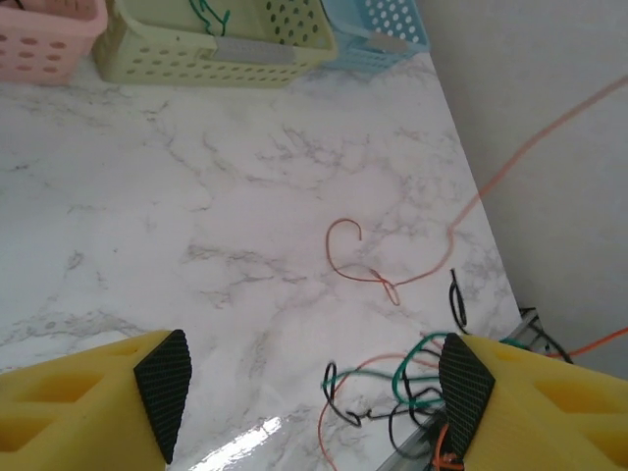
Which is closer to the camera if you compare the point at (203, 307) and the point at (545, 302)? The point at (203, 307) is closest.
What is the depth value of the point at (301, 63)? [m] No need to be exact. Somewhere near 0.37 m.
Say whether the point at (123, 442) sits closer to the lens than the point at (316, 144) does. Yes
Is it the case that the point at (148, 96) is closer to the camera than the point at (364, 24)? Yes
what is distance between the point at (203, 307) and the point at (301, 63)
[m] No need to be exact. It's about 0.25 m.
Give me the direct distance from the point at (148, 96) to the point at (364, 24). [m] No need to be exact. The distance is about 0.38 m.
